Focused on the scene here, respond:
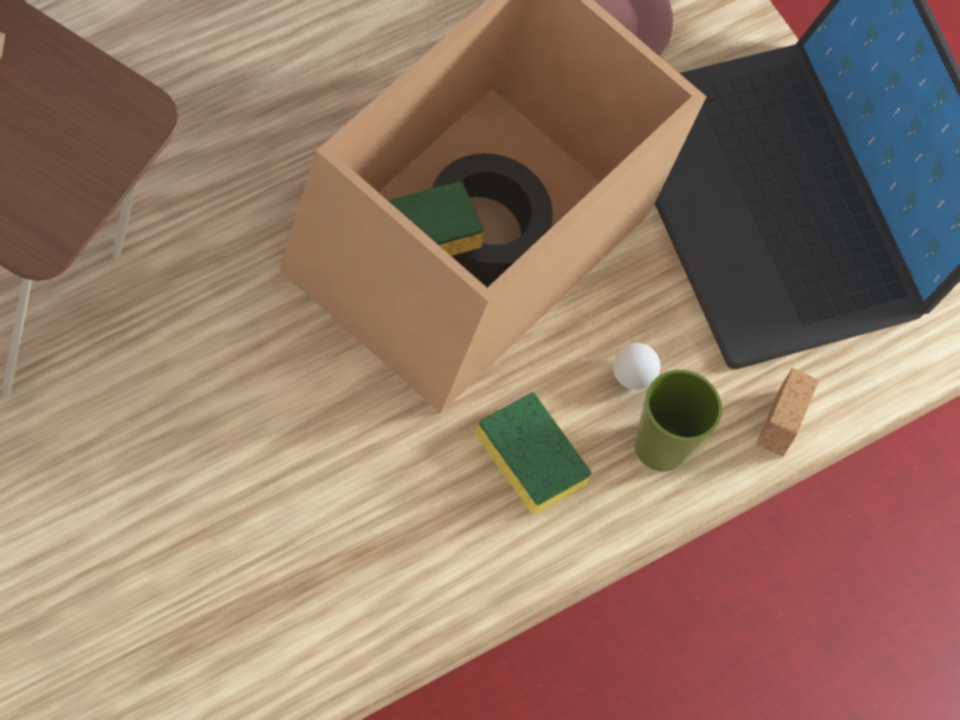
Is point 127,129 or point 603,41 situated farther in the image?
point 603,41

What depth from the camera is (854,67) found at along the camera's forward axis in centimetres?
353.6

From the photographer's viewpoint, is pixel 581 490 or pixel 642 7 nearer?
pixel 581 490

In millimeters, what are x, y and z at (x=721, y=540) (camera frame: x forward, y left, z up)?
(4086, -264, -198)

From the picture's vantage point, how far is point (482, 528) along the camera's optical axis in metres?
3.325

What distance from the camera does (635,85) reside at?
3361 mm

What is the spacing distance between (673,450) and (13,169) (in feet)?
2.141

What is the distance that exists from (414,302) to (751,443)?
36.3cm

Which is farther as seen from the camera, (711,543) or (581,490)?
(711,543)

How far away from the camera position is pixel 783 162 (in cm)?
354.5

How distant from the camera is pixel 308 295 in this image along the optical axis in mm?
3396

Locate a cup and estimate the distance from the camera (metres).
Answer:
[676, 418], 3.392 metres

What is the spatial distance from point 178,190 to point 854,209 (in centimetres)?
64.2

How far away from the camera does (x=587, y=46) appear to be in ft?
11.067

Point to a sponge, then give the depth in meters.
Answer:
[533, 452], 3.340 meters

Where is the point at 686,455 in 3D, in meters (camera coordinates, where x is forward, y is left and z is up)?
(3.353, -0.185, -0.086)

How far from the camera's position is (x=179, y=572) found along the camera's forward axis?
3249 millimetres

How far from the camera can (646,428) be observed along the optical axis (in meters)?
3.329

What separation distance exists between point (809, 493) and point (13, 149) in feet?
4.318
